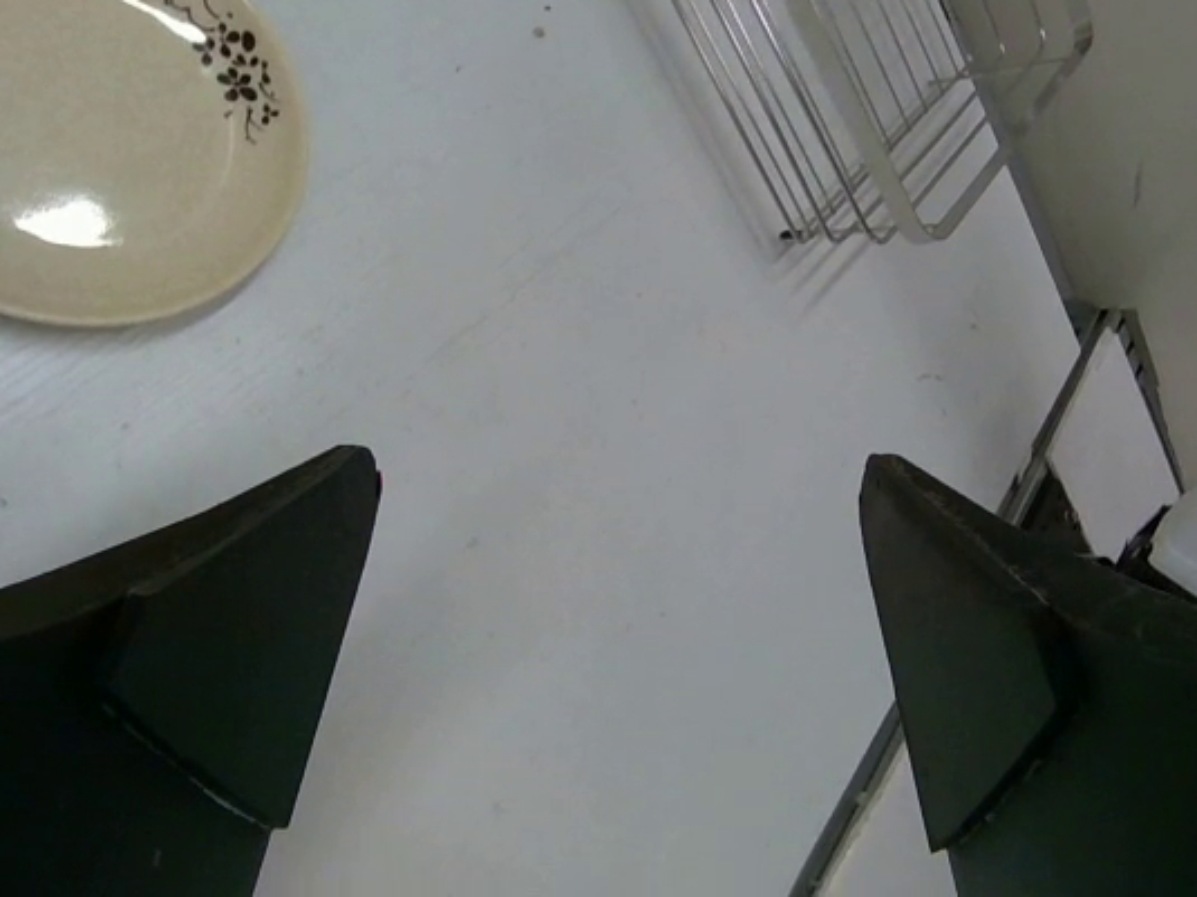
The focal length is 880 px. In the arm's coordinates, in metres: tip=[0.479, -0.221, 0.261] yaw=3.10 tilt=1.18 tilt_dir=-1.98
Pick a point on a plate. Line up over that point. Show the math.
Plate: at (128, 130)
Going straight down, the gripper lands at: (217, 489)
Error right in the picture: about -0.042 m
Error up in the picture: about 0.129 m
Picture right, in the arm's axes = (cos(yaw), sin(yaw)) = (cos(3.10), sin(3.10)) = (-0.999, 0.042)
Picture up, in the arm's axes = (-sin(yaw), cos(yaw)) = (-0.042, -0.999)
Move = error right * picture right + error up * picture up = -0.042 * (-0.999, 0.042) + 0.129 * (-0.042, -0.999) = (0.037, -0.131) m
Target = tip + move = (0.479, -0.221) + (0.037, -0.131) = (0.516, -0.352) m
Distance to move = sqrt(0.037^2 + (-0.131)^2) = 0.136 m
Lined up before moving (within 0.02 m)? 0.136 >= 0.02, so no
